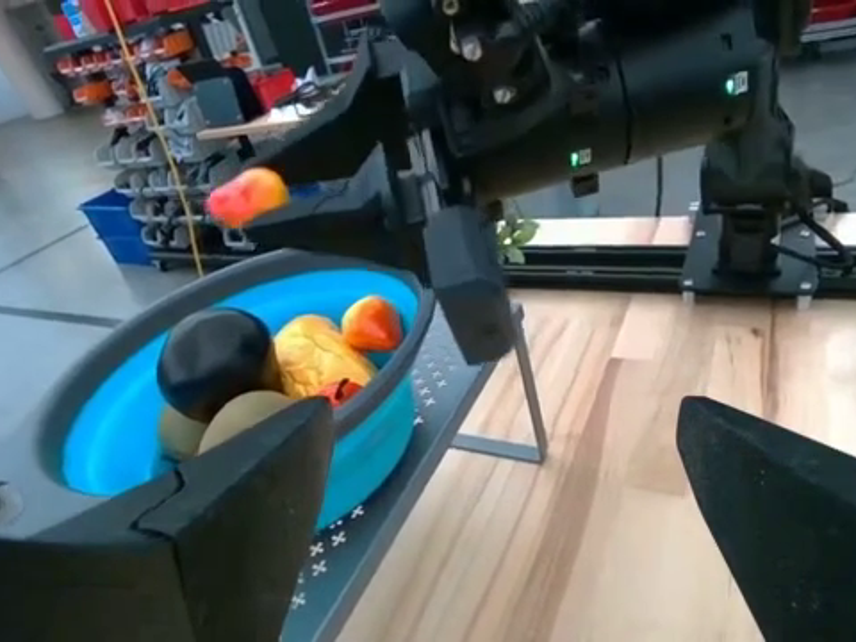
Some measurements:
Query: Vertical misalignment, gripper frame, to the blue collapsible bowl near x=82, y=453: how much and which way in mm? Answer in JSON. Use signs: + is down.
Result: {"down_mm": 93}
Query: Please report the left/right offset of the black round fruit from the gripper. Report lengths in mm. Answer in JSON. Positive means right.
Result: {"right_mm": -121}
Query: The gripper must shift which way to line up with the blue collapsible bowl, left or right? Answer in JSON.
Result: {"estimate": "left"}
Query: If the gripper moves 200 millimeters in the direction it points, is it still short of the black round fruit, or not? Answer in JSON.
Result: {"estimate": false}
